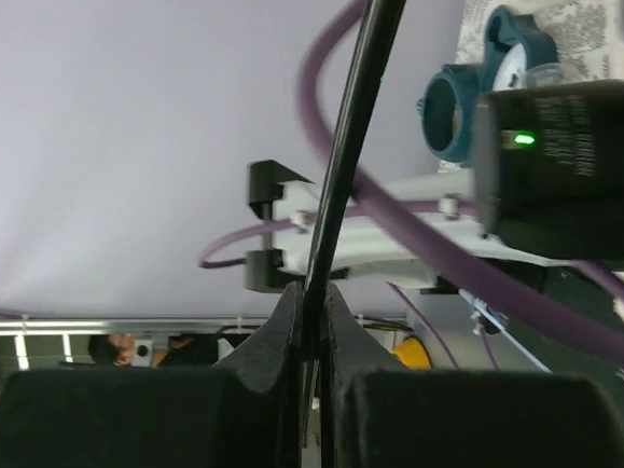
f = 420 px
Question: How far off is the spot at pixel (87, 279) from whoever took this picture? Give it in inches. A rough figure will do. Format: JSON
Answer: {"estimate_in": 33}

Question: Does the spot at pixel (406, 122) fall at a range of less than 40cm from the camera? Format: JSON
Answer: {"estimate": false}

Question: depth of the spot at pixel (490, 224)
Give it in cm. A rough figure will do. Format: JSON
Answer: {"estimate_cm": 16}

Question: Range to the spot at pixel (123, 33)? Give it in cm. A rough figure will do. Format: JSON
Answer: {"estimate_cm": 71}

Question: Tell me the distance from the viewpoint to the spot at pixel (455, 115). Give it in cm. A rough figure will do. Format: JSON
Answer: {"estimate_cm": 72}

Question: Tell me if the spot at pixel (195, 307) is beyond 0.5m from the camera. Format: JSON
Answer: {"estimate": true}

